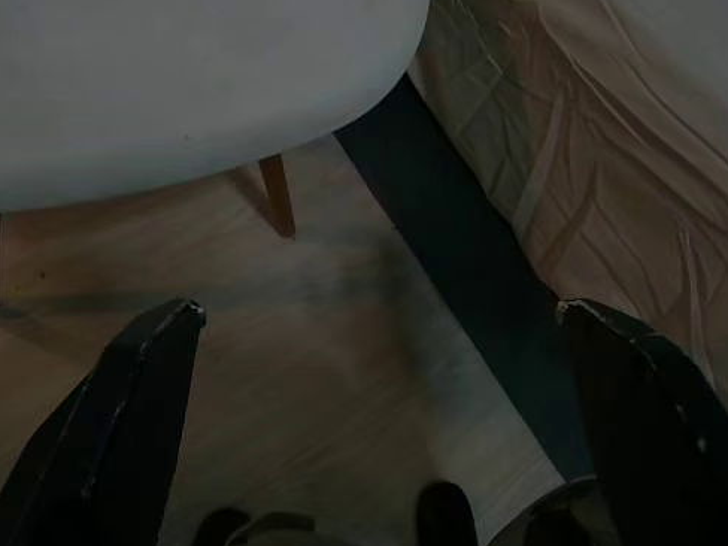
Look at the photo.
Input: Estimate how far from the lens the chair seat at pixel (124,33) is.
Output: 0.360 meters
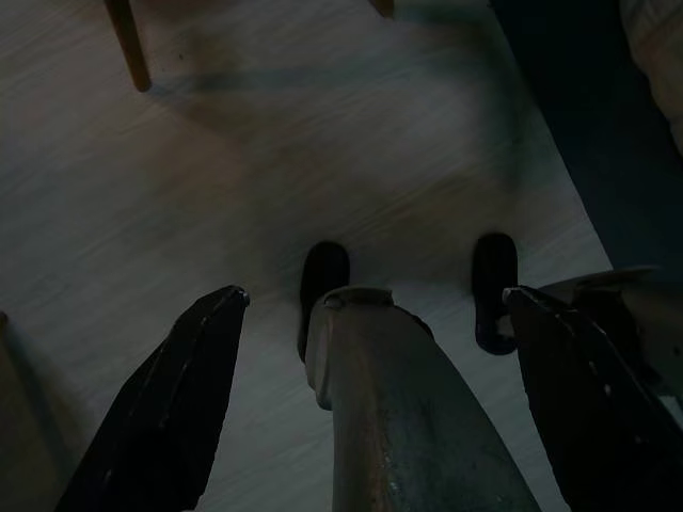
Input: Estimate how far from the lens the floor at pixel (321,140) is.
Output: 0.622 meters
